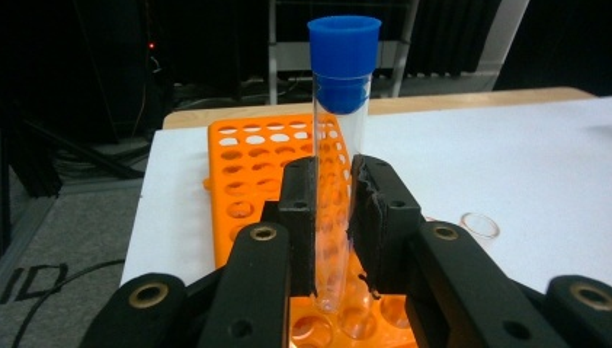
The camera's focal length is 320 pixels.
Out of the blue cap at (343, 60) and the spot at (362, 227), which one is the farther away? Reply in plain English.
Of the blue cap at (343, 60) and the spot at (362, 227), the more distant from the viewpoint is the spot at (362, 227).
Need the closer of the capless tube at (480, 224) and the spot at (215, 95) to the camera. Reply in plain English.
In the depth comparison of the capless tube at (480, 224) and the spot at (215, 95), the closer one is the capless tube at (480, 224).
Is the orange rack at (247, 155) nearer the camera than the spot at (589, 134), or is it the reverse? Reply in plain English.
Of the two, the orange rack at (247, 155) and the spot at (589, 134), the one nearest the camera is the orange rack at (247, 155).
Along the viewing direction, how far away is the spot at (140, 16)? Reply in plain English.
The camera is separated from the spot at (140, 16) by 113.3 cm.
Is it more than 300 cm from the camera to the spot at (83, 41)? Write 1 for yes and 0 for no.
0
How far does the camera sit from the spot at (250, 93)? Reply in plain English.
The distance between the lens and the spot at (250, 93) is 201.3 cm.
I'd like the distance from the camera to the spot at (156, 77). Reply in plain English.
The camera sees the spot at (156, 77) at a depth of 155.0 cm.
